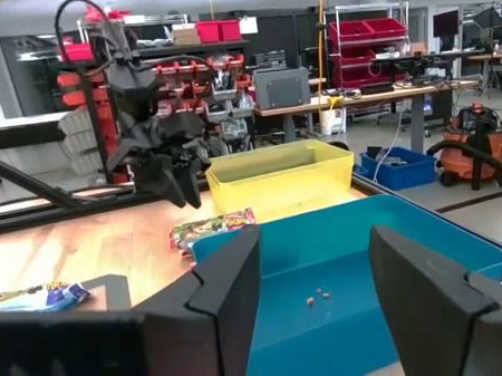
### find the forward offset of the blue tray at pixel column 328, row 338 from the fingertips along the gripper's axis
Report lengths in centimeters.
11.2cm.

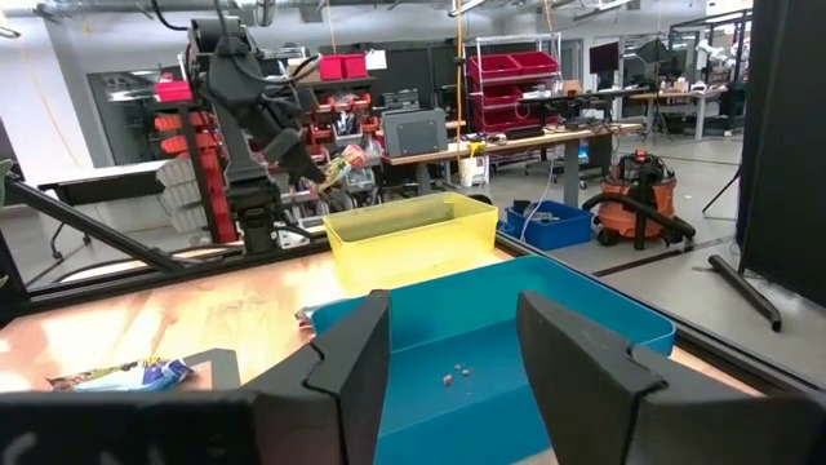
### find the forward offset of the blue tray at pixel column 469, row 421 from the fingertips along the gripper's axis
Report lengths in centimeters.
11.1cm.

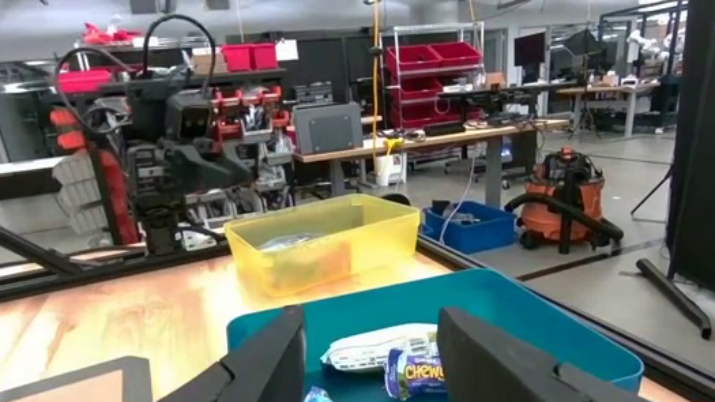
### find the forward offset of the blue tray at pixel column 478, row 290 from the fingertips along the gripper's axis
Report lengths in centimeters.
29.6cm.

